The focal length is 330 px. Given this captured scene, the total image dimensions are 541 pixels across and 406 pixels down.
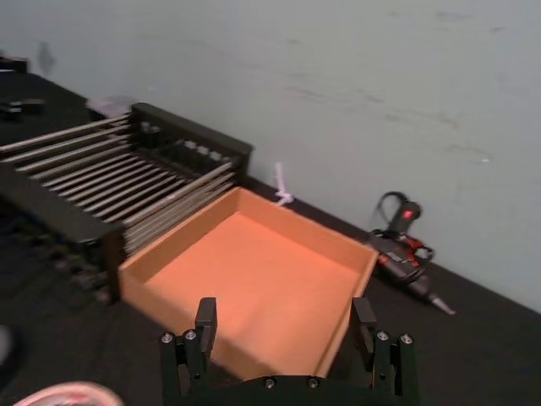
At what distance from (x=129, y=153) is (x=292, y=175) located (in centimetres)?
26.2

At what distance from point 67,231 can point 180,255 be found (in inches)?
5.42

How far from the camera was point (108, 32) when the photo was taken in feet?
2.070

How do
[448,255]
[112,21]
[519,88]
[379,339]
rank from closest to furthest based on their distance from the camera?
[379,339] < [519,88] < [448,255] < [112,21]

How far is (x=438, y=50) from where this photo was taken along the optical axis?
371 mm

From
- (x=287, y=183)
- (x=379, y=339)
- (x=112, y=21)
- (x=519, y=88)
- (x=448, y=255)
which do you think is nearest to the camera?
(x=379, y=339)

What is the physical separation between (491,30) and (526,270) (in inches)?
11.39

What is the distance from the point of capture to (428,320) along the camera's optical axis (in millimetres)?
372

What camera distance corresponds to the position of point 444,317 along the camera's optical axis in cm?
37.9

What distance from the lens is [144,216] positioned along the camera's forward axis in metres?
0.314

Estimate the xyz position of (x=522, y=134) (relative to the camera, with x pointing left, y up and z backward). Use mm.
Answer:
(-276, 82, -363)

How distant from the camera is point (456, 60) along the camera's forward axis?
0.366 metres

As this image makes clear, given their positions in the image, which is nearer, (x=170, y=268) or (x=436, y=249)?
(x=170, y=268)

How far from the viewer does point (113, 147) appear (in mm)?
508

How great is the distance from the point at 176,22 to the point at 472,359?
0.619 metres

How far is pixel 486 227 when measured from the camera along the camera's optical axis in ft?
1.379

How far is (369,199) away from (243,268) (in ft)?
0.712

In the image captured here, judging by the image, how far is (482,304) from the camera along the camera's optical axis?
40.9 centimetres

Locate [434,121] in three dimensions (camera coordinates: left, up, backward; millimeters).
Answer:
(-196, 105, -402)

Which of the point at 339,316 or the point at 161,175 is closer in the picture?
the point at 339,316

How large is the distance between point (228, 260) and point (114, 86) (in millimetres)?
509

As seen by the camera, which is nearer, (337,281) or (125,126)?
(337,281)

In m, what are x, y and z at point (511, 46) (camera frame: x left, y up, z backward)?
(-0.245, 0.166, -0.338)
